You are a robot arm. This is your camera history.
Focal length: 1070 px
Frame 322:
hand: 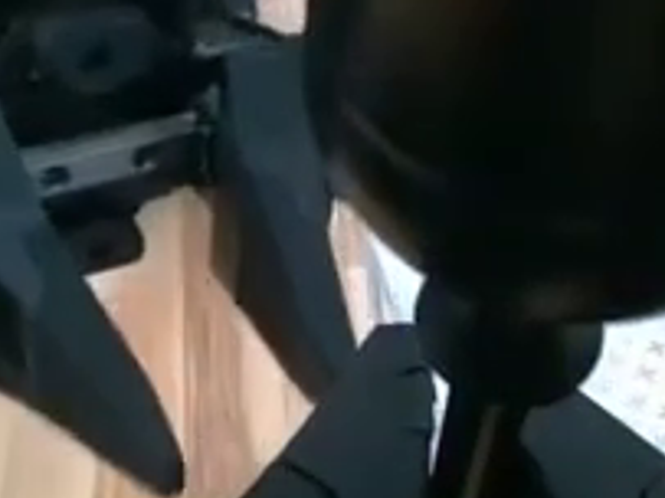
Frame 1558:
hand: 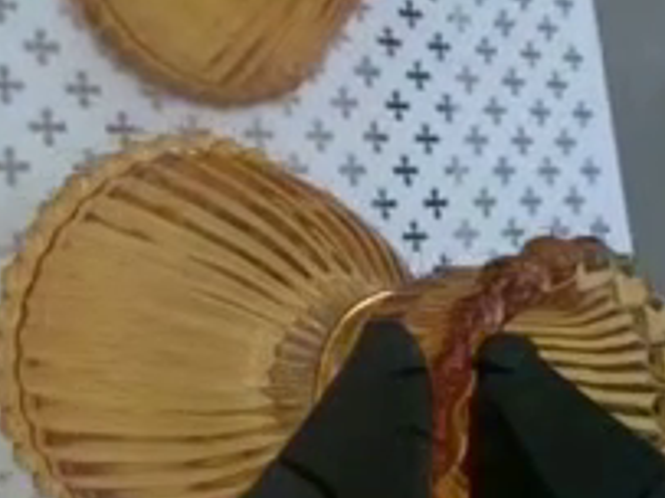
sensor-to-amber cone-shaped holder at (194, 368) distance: 17 centimeters
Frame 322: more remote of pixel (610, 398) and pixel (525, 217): pixel (610, 398)
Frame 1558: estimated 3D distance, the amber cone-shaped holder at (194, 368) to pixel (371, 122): 10 centimeters
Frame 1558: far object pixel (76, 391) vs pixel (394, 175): pixel (394, 175)
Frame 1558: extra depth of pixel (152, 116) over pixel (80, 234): 4 centimeters
